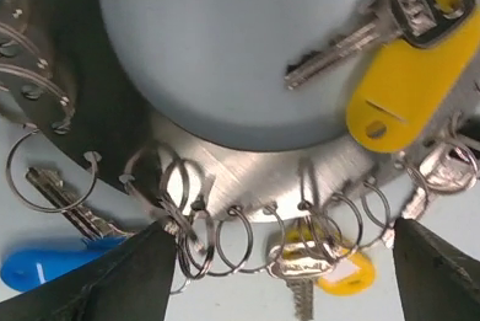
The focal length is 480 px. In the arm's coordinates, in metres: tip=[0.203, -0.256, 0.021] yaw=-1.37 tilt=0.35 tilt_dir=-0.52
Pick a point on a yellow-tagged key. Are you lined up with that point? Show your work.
Yellow-tagged key: at (404, 85)
Spot straight below the gripper: (272, 203)
Gap right in the picture ≈ 0.037 m
Gap up in the picture ≈ 0.042 m
Picture right, in the arm's axes = (cos(yaw), sin(yaw)) = (cos(-1.37), sin(-1.37)) = (0.199, -0.980)
Picture up, in the arm's axes = (-sin(yaw), cos(yaw)) = (0.980, 0.199)
Move = gap right × picture right + gap up × picture up = 0.037 × (0.199, -0.980) + 0.042 × (0.980, 0.199) = (0.049, -0.028) m
New position = tip + move = (0.203, -0.256) + (0.049, -0.028) = (0.252, -0.284) m
Length of the move = √(0.049² + (-0.028)²) = 0.056 m
Lined up (within 0.02 m)? 0.056 ≥ 0.02, so no
